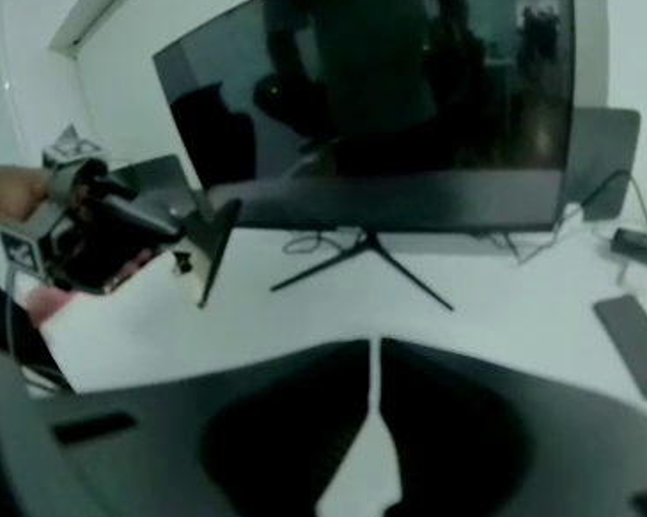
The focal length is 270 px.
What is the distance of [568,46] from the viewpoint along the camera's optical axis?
0.14 metres

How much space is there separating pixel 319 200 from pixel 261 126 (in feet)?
0.47

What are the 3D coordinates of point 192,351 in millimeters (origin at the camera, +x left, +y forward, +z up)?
(223, 444, -160)

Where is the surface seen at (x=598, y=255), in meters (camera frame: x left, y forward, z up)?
(-0.478, 0.325, -0.018)

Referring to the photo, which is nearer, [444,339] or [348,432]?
[348,432]

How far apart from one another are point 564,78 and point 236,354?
0.56 m

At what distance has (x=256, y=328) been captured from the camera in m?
0.45

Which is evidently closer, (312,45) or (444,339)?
(312,45)

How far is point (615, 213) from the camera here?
33.7cm

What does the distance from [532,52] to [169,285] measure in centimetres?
78.7

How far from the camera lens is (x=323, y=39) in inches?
9.72

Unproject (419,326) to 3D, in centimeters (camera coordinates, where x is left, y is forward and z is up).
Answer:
(-13.4, 36.9, -10.2)

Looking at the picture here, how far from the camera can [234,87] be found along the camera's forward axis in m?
0.34

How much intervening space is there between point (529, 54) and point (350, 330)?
0.42 metres

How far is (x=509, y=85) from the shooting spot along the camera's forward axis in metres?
0.20

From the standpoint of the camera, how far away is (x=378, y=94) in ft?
0.87

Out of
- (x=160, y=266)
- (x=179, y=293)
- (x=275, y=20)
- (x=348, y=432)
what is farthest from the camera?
(x=160, y=266)

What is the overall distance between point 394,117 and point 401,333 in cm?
29.1

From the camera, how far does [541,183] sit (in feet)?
0.81

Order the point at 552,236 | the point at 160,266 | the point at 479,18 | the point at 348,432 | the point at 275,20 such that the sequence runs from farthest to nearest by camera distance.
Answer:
the point at 160,266
the point at 552,236
the point at 275,20
the point at 479,18
the point at 348,432

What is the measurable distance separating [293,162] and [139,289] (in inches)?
21.63

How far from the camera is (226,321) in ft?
1.59

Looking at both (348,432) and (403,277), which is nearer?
(348,432)
